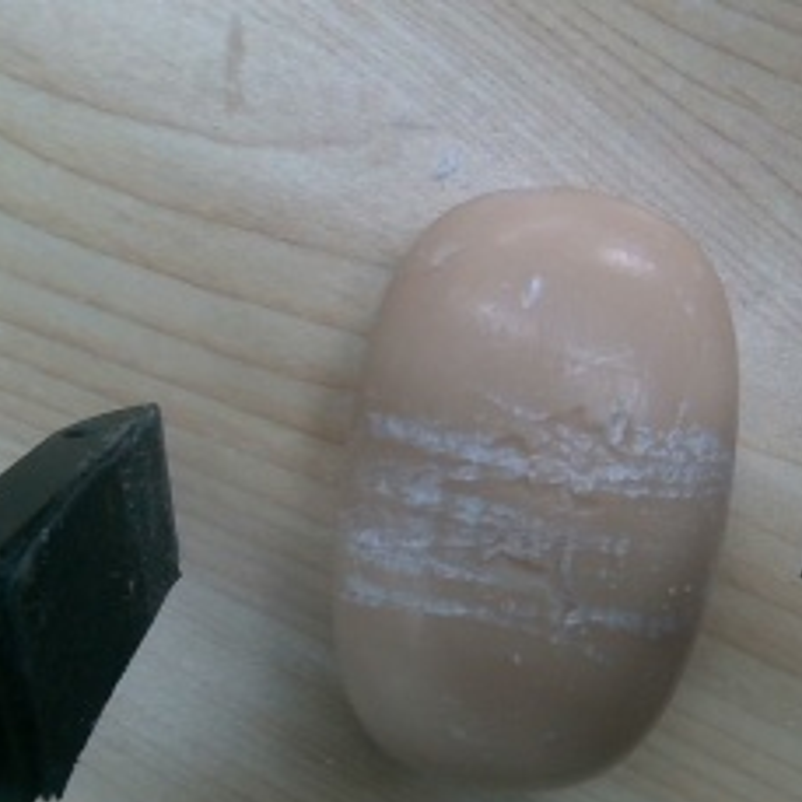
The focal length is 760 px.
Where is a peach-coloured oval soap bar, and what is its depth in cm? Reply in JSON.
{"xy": [541, 446], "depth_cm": 10.5}
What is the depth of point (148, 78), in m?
0.123
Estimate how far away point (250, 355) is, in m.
0.128
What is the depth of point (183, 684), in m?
0.132
